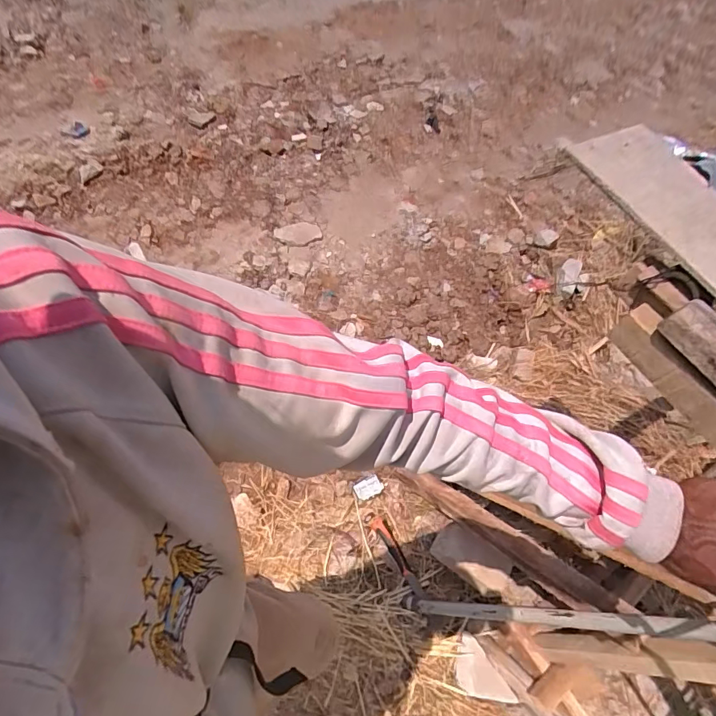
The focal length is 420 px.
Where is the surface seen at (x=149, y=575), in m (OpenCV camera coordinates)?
(-0.100, 0.105, 0.204)

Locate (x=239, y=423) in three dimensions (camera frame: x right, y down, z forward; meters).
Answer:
(-0.067, 0.037, 0.240)

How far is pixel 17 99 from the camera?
2.035m

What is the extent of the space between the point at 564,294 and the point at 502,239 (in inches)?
19.64

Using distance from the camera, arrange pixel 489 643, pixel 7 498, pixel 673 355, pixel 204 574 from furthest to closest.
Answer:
pixel 489 643 → pixel 673 355 → pixel 204 574 → pixel 7 498

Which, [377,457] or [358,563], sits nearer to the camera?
[377,457]

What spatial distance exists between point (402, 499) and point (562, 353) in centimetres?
93.8

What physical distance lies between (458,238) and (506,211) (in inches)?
22.57

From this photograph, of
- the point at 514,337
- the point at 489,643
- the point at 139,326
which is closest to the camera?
the point at 139,326

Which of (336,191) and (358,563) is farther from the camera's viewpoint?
(336,191)

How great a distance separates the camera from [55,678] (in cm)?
13.2

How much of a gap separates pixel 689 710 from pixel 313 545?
1075 millimetres

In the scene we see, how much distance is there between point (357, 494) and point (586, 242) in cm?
193.8

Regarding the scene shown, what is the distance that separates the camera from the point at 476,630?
1.208 metres

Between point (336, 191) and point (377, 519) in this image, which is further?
point (336, 191)

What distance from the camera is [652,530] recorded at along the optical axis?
0.333 m

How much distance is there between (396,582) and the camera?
1.262m

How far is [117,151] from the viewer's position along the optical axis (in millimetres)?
1954

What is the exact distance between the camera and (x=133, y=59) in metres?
2.091

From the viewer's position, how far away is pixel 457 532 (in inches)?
49.75

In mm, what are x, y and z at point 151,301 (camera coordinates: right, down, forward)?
(-97, -27, 200)

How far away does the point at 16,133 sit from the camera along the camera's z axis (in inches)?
77.44

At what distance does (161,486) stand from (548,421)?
30.9 cm
